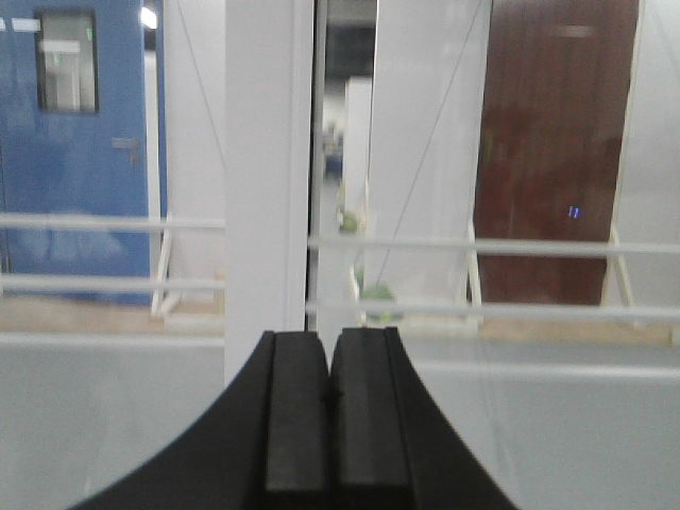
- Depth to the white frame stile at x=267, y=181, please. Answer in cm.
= 46.4
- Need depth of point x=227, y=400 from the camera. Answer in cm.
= 9.0
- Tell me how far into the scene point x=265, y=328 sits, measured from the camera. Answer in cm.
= 49.9
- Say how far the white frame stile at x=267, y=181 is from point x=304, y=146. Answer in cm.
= 4.6
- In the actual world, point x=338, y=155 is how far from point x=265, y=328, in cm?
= 18.6
